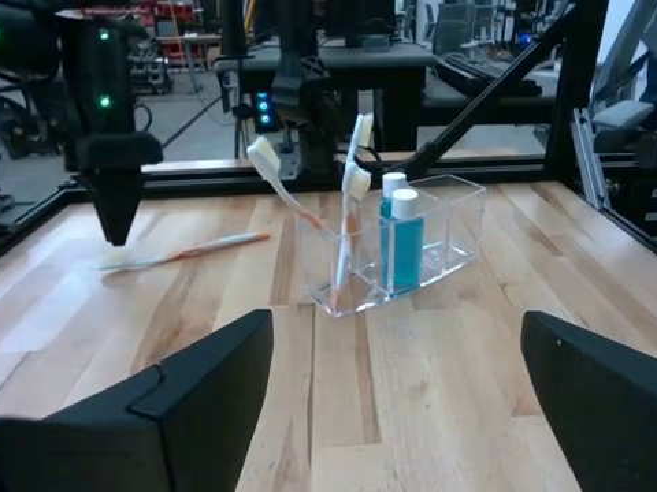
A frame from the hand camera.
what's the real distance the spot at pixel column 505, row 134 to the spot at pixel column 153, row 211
64.1 cm

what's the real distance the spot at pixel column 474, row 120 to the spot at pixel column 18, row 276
58.0 cm

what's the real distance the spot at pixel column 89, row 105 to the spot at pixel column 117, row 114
2.2 cm

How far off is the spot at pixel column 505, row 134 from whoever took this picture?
83.5 cm

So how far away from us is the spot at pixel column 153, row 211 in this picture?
61.4 cm

